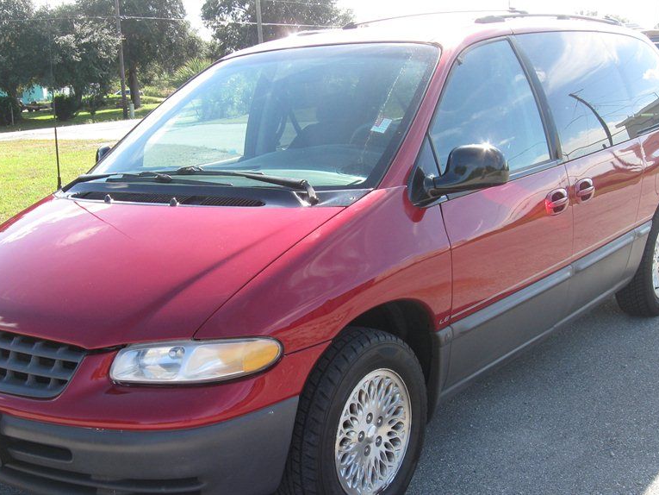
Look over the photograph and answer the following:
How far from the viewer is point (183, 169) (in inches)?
131

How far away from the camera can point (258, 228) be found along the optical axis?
8.63 feet

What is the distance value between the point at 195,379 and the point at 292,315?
369mm

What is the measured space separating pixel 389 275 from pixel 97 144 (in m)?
19.0

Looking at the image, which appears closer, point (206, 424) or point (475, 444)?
point (206, 424)

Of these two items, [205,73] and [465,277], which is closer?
[465,277]

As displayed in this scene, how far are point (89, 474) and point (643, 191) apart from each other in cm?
367

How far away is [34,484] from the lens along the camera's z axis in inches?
91.5

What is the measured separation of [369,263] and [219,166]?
3.52 feet

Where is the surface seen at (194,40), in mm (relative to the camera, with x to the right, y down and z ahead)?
(-10311, -15794, 55895)

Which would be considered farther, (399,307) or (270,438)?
(399,307)

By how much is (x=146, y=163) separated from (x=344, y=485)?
184 cm

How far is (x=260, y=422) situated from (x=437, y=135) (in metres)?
1.51

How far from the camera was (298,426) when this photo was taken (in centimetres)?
242

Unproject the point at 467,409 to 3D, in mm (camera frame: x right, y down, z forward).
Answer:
(703, 825, 3812)

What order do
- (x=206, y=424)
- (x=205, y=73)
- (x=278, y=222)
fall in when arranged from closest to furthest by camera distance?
(x=206, y=424), (x=278, y=222), (x=205, y=73)

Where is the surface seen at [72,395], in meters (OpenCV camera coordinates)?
(-0.78, 0.45, 2.20)

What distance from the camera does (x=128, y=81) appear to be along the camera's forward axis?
55.9 m

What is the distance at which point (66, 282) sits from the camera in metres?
2.50

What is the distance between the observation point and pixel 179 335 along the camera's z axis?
7.29 ft

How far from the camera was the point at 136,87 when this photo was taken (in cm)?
5489

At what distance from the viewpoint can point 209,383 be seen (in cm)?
221

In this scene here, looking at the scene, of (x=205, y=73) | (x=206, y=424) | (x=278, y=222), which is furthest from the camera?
(x=205, y=73)
